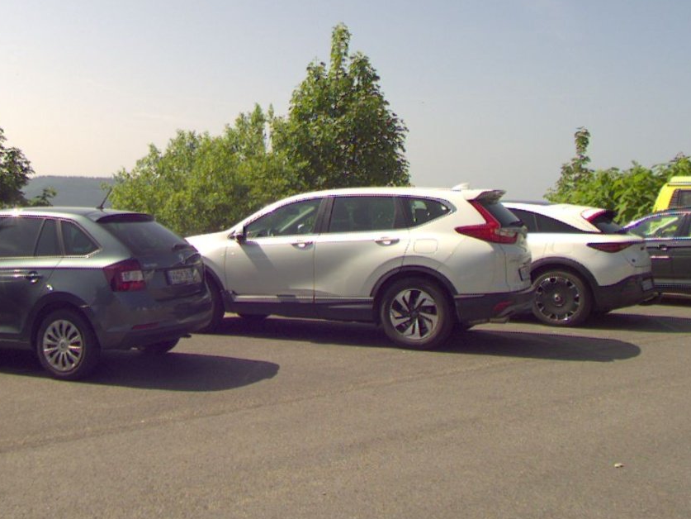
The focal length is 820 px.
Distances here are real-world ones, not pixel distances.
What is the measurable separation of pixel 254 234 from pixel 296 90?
8.68 meters

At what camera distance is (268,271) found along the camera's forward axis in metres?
9.36

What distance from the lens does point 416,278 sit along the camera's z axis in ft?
28.7

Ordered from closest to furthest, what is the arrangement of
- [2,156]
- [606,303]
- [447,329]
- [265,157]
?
[447,329]
[606,303]
[265,157]
[2,156]

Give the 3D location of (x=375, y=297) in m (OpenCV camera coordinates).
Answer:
(0.28, 0.37, 8.90)

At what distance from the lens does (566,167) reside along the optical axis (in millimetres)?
25288

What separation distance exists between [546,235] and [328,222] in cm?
313

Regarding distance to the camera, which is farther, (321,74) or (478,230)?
(321,74)

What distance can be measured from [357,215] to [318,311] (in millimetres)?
1406

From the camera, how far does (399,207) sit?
9030 millimetres

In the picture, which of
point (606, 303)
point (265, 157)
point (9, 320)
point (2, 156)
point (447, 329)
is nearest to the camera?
point (9, 320)

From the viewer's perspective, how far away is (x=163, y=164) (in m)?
15.6

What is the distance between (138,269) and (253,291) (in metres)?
2.78

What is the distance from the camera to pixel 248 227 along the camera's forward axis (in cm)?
961

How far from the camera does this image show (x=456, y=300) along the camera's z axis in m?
8.93

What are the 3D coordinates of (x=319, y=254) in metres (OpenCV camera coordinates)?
(-0.30, -0.06, 9.16)

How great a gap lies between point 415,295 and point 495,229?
1.02m

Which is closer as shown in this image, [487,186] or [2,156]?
[487,186]

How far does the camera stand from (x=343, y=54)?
57.1ft

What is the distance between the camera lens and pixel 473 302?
8.63 m

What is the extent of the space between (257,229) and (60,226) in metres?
2.94

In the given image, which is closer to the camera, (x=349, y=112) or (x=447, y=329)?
(x=447, y=329)

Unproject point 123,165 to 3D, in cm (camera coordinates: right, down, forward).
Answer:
(-429, -173, 1549)
